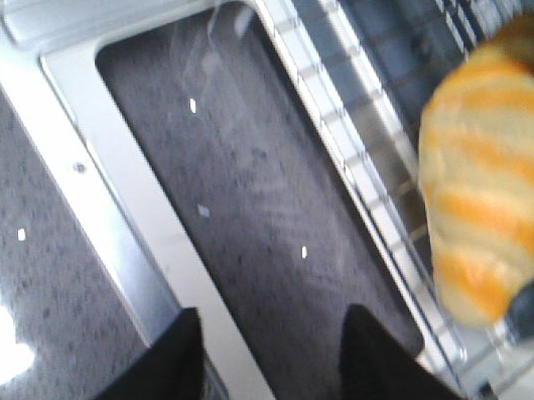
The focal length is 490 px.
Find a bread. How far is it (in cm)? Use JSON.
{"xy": [496, 178], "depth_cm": 20.4}
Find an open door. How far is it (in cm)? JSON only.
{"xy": [248, 197], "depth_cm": 28.0}
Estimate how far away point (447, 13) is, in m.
0.310
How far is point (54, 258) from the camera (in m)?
0.241
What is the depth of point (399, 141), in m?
0.272
